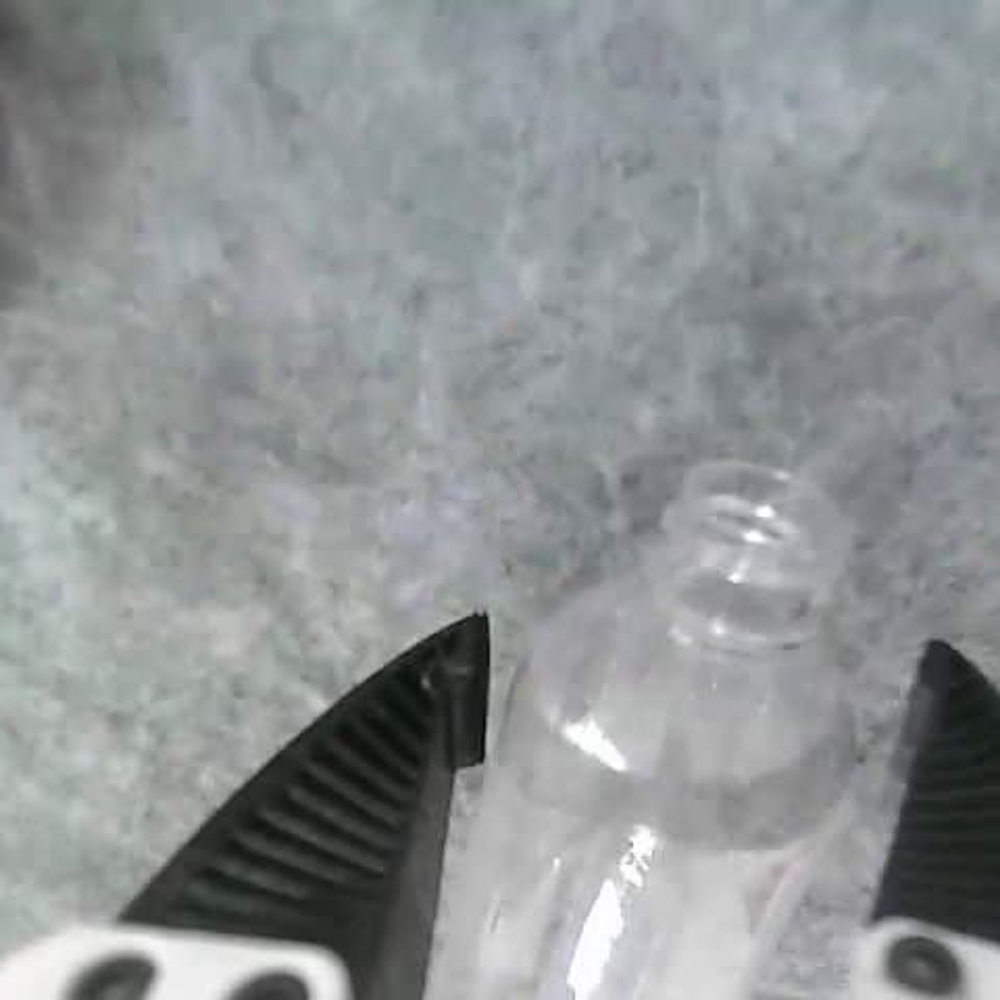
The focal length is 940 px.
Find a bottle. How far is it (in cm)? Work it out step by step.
Location: (673, 761)
Edges: (510, 705), (845, 791)
Span in pixels = sqrt((845 - 510)^2 + (791 - 705)^2) = 346 px
Physical span ≈ 5.1 cm
Depth = focal length * physical span / span in pixels = 940 * 5.1 / 346 = 13.9 cm
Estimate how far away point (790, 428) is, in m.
0.119
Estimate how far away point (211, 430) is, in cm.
12.5
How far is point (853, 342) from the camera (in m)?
0.113
